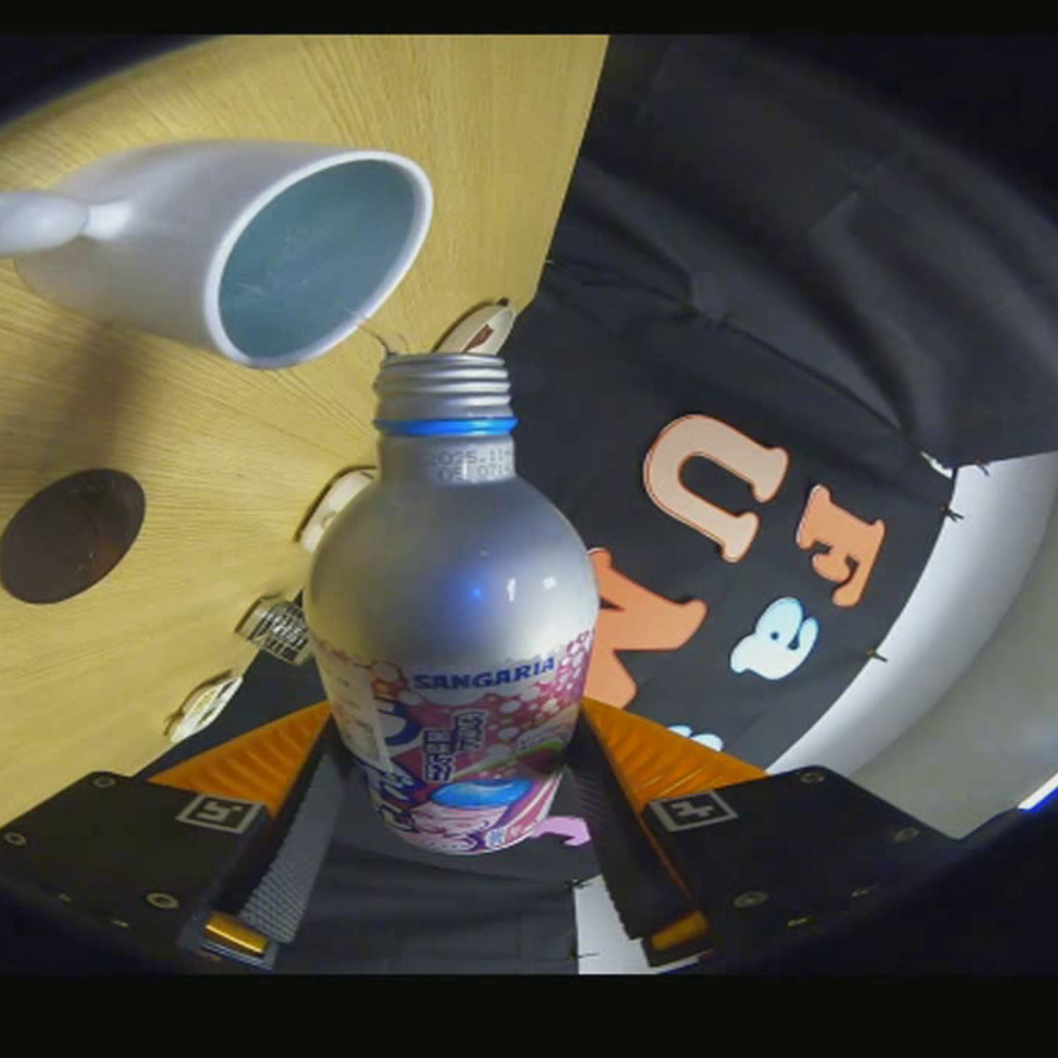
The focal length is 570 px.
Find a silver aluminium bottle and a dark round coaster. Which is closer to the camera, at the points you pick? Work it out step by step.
Silver aluminium bottle: at (449, 598), depth ≈ 8.6 cm
Dark round coaster: at (69, 535), depth ≈ 24.8 cm
Depths: 8.6 < 24.8
Closer to the camera: silver aluminium bottle
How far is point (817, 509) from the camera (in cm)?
102.7
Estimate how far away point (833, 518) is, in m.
1.029
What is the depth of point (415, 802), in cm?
10.8
